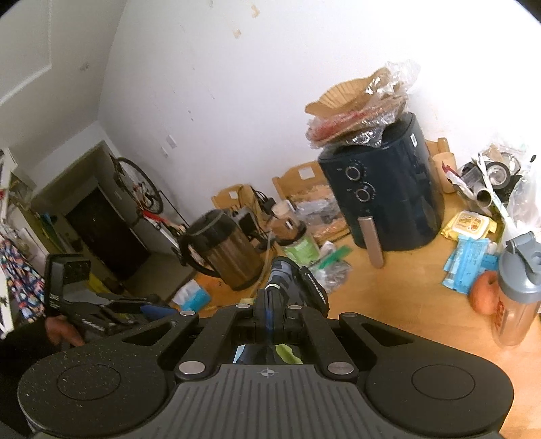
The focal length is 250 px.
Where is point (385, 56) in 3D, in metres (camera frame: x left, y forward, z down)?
(-0.342, 0.541, -0.515)

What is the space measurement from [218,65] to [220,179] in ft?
2.34

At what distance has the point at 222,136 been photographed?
122.5cm

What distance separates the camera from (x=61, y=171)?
1947 mm

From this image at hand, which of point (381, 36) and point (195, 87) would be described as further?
point (195, 87)

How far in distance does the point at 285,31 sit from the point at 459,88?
0.58 meters

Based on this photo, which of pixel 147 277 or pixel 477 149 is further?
pixel 147 277

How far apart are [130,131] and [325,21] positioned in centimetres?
184.5

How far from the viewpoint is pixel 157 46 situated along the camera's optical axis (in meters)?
1.00

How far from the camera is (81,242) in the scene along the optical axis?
3634mm

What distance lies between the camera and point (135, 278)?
4.04 m

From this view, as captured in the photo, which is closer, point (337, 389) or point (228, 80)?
point (337, 389)

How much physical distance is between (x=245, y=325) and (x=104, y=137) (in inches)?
115.91

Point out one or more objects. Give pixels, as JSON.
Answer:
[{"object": "bottle", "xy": [516, 297]}]

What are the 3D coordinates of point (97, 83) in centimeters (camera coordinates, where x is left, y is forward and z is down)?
(144.3, 151.4, -128.8)

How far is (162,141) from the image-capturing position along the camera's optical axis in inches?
63.70

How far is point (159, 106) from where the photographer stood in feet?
4.45

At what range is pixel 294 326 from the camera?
0.10 meters
